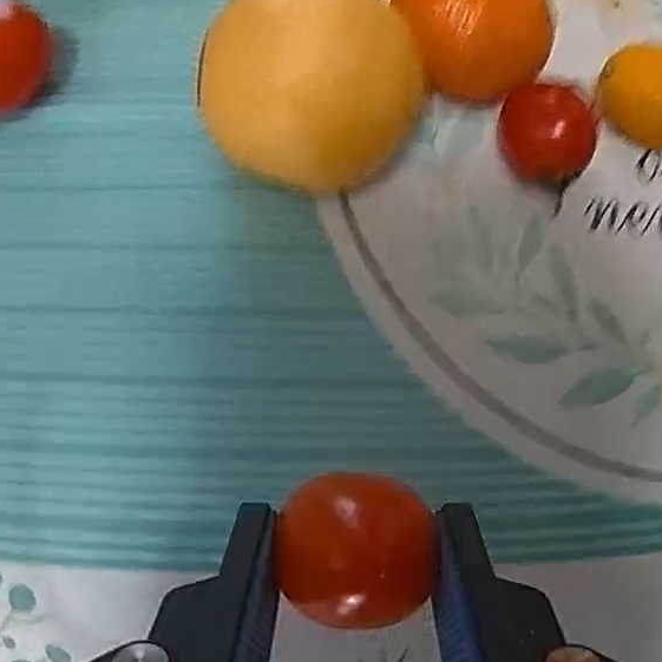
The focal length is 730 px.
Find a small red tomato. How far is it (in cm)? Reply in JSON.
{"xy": [356, 562], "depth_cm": 10.4}
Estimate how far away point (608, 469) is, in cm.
16.9
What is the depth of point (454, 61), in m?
0.174
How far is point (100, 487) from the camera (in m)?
0.153
